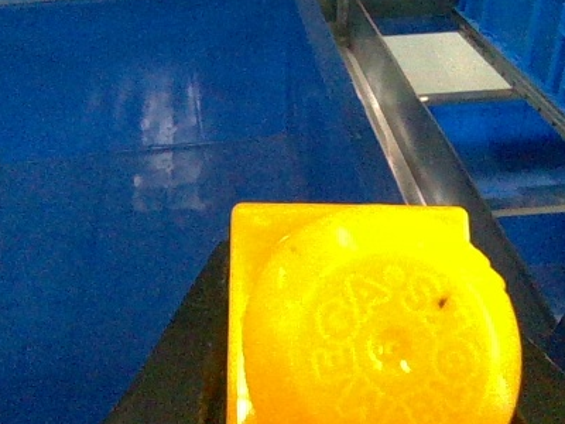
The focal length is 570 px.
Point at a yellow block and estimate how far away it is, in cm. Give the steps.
Location: (370, 328)
Edges: (230, 334), (519, 334)
Size in the image = 519 - 230 = 289 px
True size ≈ 3.3 cm
Distance from the camera = focal length * true size / size in the image = 570 * 3.3 / 289 = 6.5 cm
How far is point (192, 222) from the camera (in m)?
0.504
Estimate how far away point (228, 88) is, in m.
0.558
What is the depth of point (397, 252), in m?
0.066
